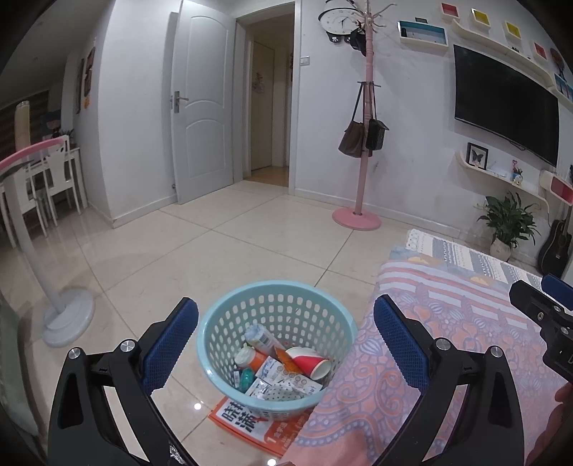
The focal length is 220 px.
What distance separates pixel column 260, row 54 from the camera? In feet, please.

7.8

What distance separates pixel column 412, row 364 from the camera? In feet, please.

0.2

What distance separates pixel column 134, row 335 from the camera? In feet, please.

2.0

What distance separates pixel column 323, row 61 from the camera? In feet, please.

4.6

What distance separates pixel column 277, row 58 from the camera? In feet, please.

8.7

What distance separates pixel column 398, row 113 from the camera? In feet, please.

4.3

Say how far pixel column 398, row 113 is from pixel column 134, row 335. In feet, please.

6.7

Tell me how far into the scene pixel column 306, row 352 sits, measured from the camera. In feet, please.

1.4

